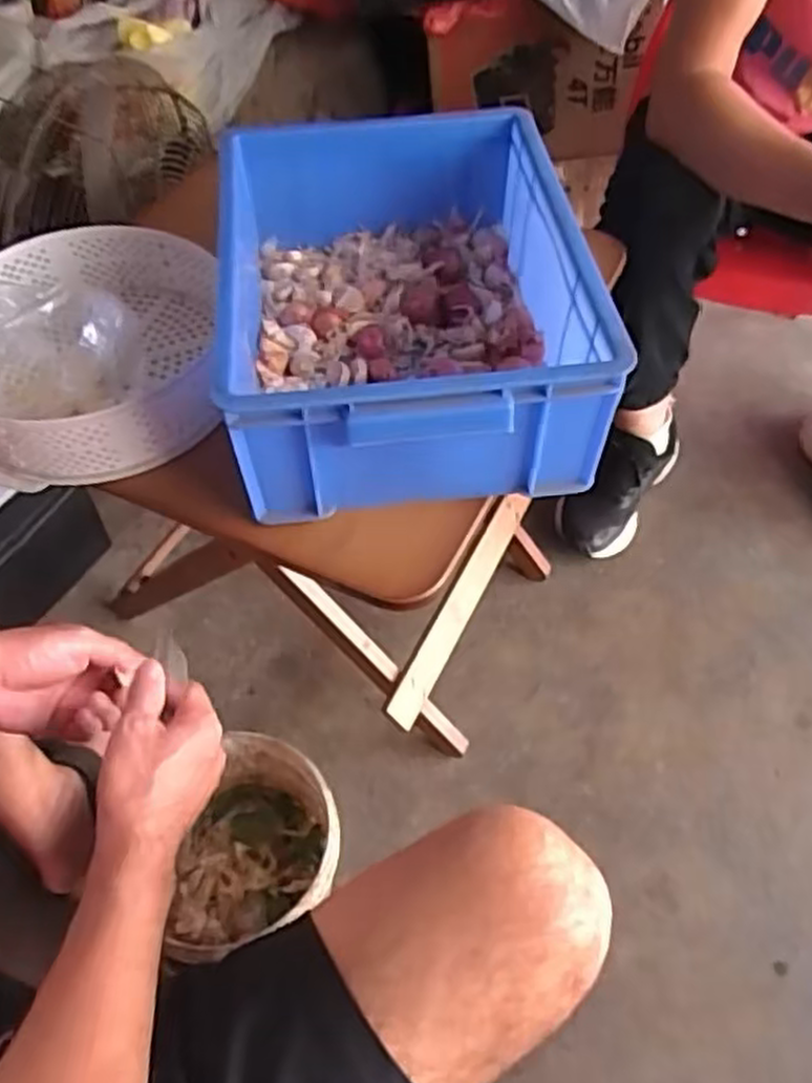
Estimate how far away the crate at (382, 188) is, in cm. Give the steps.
Edges: (214, 347), (634, 347)
True size: about 32.7 cm
Size in pixels = 634 - 214 = 420 px
Focal length: about 800 px
Distance = focal length * true size / size in pixels = 800 * 32.7 / 420 = 62.3 cm
